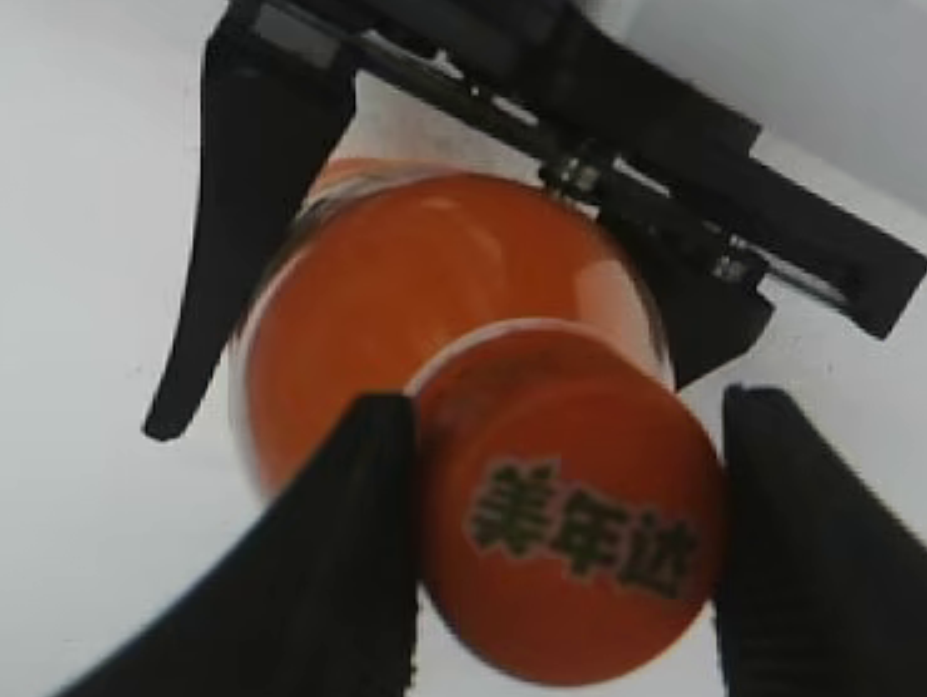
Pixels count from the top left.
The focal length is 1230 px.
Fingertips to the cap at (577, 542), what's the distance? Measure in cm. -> 1.2 centimetres
